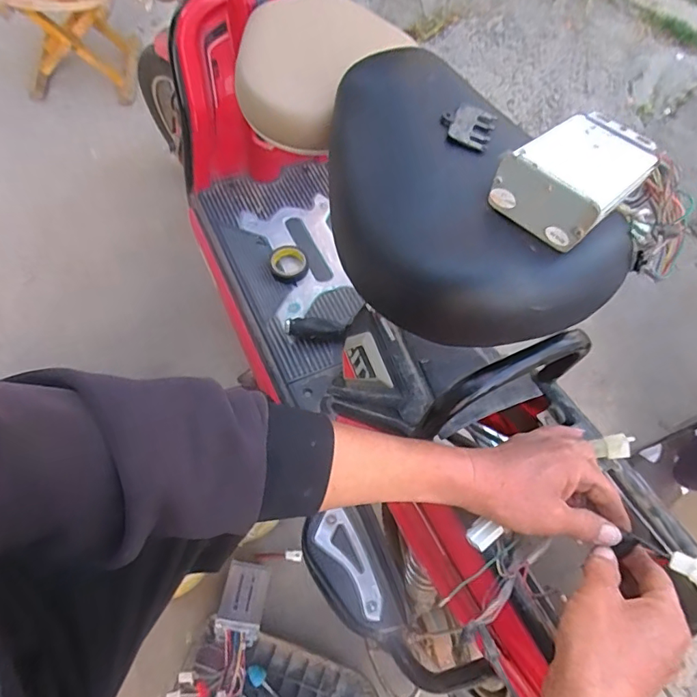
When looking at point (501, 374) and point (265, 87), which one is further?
point (265, 87)

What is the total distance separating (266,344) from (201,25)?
1.452ft

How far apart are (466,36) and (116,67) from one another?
102.0cm

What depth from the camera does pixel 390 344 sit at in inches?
20.35

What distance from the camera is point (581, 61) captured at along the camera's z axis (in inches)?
58.59

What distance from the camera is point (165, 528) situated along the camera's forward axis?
11.72 inches

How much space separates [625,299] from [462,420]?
0.96 m

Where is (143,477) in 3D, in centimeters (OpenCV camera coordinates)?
(-11.4, 7.2, 27.4)

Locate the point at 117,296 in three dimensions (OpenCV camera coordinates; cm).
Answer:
(-59.2, -13.4, 126.1)

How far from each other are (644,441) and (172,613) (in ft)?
3.23

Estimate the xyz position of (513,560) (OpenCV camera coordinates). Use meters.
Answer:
(0.129, 0.166, 0.385)

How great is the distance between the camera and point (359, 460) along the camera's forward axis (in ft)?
1.13

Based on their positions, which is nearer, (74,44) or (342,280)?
(342,280)

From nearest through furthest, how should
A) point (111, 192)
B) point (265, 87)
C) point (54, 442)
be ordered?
1. point (54, 442)
2. point (265, 87)
3. point (111, 192)

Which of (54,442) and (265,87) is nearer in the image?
(54,442)

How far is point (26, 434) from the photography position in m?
0.25

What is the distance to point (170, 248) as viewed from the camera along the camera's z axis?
123.4 cm

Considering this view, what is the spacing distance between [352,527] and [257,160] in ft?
1.96

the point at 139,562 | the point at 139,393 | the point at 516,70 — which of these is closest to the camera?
the point at 139,393

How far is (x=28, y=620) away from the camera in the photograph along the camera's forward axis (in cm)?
39.5

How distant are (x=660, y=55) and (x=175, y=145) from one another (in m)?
1.47

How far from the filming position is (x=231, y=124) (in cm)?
76.7

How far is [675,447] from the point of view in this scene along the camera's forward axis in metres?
1.00
